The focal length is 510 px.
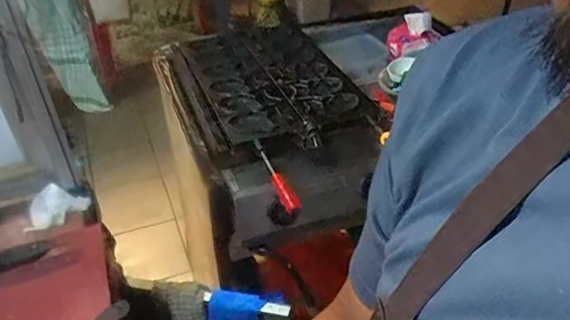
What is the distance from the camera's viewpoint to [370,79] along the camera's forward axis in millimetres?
1507

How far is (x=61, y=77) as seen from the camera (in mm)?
783

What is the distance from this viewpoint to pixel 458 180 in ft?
0.820

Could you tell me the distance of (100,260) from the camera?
2.584 ft

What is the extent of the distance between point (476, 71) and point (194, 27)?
2.598m

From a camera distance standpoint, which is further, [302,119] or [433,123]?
[302,119]

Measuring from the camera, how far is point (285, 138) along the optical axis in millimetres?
1010

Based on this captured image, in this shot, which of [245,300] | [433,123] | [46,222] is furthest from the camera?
[245,300]

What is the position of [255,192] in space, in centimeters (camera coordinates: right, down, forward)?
(-5.7, 6.3, 97.4)

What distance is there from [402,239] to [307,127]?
75.2 cm

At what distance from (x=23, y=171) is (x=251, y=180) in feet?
1.377

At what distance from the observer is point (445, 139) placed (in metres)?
0.266

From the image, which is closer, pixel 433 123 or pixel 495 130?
pixel 495 130

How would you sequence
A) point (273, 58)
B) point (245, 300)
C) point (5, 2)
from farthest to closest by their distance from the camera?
1. point (273, 58)
2. point (245, 300)
3. point (5, 2)

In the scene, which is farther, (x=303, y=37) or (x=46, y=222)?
(x=303, y=37)

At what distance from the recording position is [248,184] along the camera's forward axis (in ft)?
3.249

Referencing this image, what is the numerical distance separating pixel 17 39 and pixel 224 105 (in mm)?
435

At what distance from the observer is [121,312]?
26.34 inches

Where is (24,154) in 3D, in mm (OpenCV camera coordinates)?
(-462, -9, 906)

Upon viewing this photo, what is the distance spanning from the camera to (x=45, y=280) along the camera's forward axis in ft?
2.445

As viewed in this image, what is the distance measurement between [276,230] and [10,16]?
55.8cm

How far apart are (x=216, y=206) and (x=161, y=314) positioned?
228 mm

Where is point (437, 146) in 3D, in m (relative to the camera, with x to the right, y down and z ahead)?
(0.080, -0.007, 0.269)
